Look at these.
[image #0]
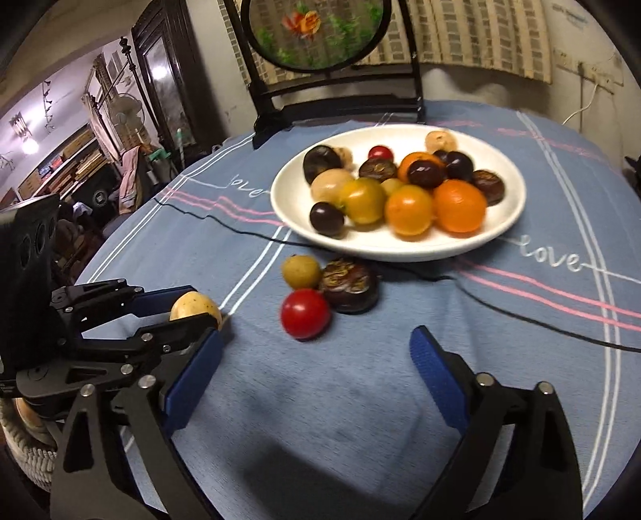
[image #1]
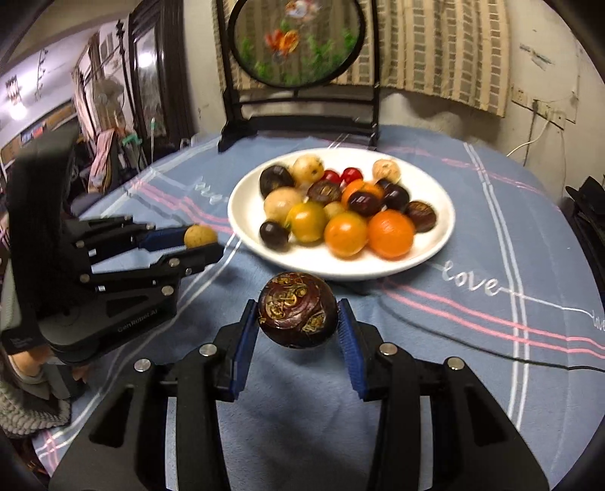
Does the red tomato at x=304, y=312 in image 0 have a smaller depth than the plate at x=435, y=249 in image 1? Yes
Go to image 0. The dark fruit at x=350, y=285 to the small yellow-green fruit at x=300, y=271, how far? 0.039 metres
